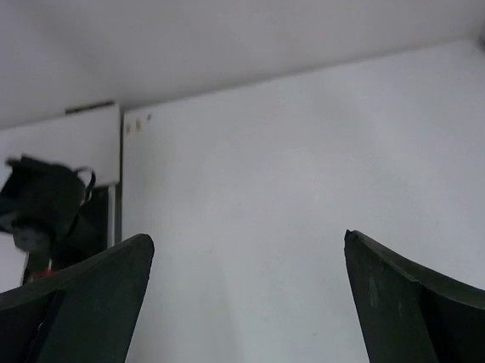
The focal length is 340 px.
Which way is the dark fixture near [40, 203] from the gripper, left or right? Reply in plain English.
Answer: Left, that's it.
